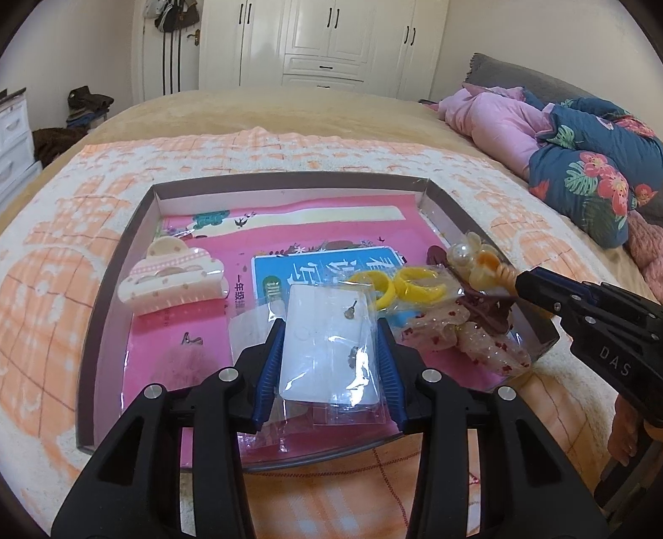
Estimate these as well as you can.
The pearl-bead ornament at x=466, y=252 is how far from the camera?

approximately 193 mm

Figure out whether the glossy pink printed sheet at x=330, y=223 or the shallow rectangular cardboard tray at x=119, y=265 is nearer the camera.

the shallow rectangular cardboard tray

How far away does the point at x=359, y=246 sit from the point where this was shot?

approximately 225 mm

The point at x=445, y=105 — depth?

approximately 1016 mm

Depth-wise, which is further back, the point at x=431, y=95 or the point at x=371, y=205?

the point at x=431, y=95

